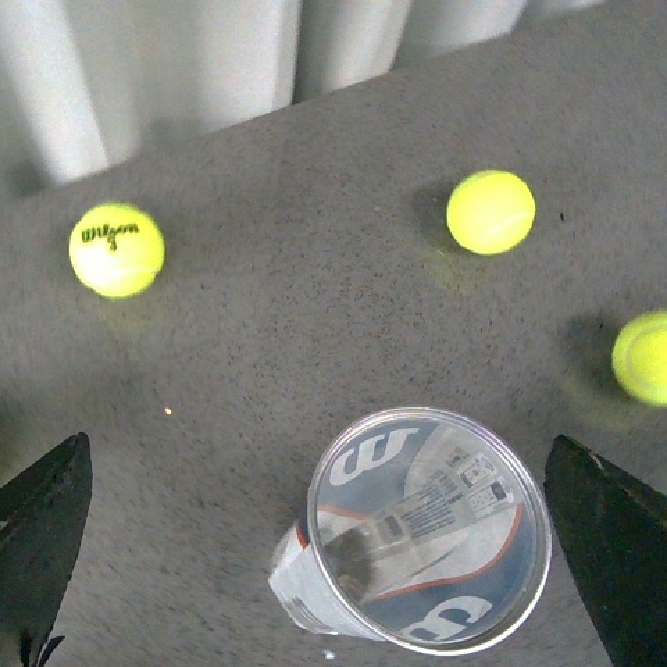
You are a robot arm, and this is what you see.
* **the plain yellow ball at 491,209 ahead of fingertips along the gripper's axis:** 34.4 cm.
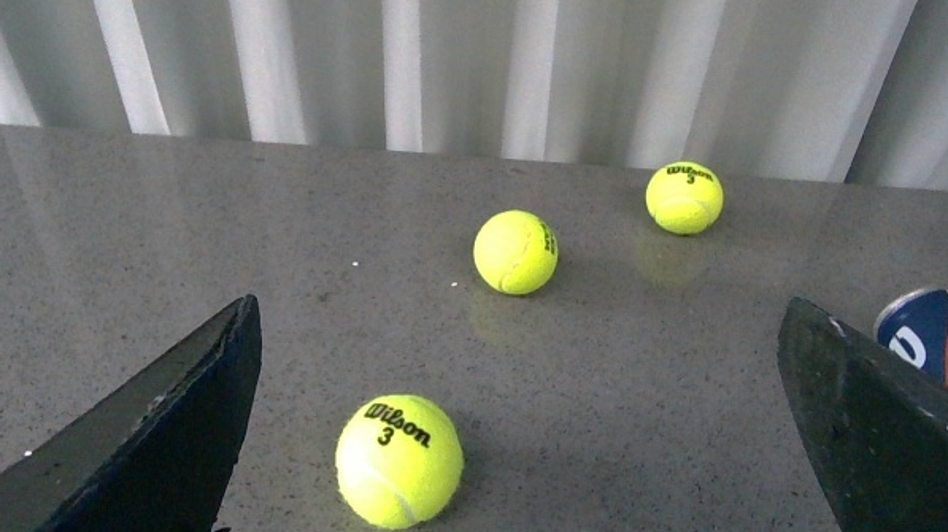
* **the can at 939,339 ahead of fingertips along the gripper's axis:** 16.9 cm.
